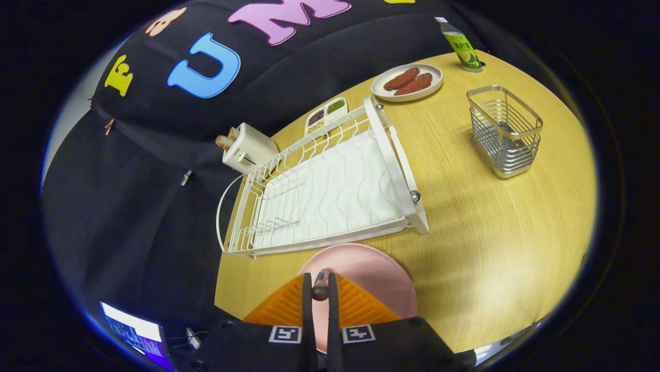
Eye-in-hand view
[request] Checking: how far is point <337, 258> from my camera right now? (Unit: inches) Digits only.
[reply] 10.3
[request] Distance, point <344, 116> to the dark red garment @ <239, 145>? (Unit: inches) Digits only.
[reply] no dark red garment visible
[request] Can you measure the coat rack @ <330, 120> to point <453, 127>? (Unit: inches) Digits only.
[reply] no coat rack in this image
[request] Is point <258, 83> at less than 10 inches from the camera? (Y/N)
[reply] N
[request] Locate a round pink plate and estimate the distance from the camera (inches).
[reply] <378, 275>, 8.4 inches
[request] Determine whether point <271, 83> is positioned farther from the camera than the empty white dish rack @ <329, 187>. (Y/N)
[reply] Y
